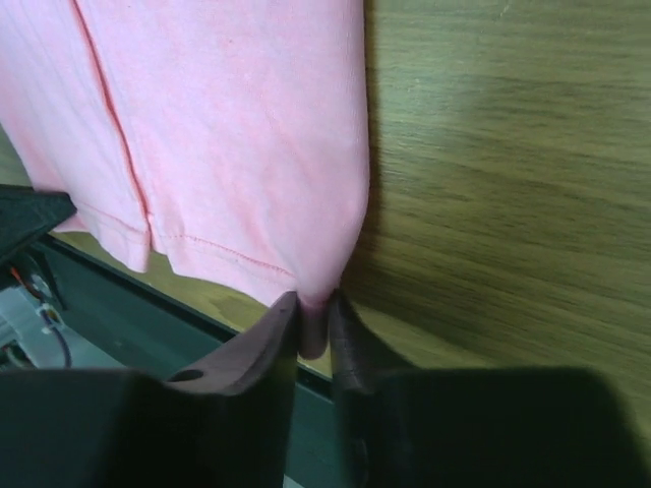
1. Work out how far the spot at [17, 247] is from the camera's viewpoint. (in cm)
23.3 cm
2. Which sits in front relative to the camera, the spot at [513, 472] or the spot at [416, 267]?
The spot at [513, 472]
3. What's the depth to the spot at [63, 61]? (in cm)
17.2 cm
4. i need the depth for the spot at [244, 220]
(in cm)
15.3 cm
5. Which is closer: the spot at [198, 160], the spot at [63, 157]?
The spot at [198, 160]
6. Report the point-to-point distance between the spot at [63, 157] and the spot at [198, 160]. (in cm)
12.2 cm
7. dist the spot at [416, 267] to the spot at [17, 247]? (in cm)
23.5 cm
